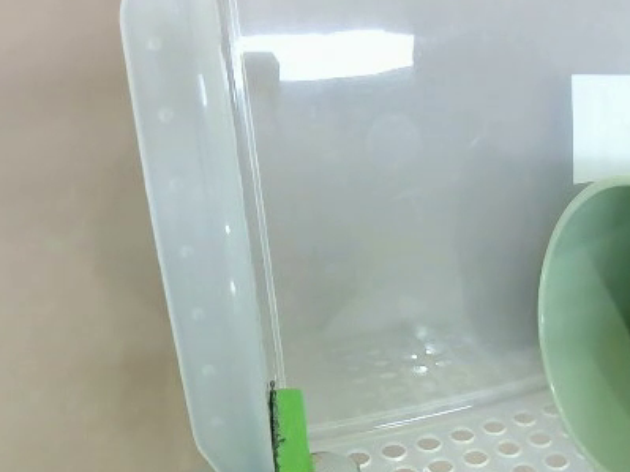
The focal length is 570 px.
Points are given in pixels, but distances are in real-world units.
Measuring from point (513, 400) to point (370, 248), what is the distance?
0.282 feet

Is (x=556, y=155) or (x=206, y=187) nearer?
(x=206, y=187)

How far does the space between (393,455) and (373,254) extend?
2.82 inches

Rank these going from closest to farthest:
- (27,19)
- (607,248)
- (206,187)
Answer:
(206,187)
(27,19)
(607,248)

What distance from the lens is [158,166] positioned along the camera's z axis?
8.2 centimetres

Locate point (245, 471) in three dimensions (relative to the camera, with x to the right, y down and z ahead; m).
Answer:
(-0.012, 0.043, 0.097)

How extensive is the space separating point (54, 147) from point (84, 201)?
20 millimetres

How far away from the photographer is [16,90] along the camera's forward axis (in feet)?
0.532

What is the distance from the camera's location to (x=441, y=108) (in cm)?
18.3

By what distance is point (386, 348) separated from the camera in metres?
0.204

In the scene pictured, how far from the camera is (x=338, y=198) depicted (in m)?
0.185

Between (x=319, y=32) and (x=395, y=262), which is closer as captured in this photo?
(x=319, y=32)

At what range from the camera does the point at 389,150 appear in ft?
0.603

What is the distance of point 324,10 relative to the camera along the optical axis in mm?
169

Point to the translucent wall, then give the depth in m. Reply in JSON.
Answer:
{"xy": [198, 254], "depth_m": 0.087}

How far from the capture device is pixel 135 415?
19.5 cm

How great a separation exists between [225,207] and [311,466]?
5.9 centimetres

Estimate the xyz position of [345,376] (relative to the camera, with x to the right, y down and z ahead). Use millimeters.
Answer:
(12, 51, 204)
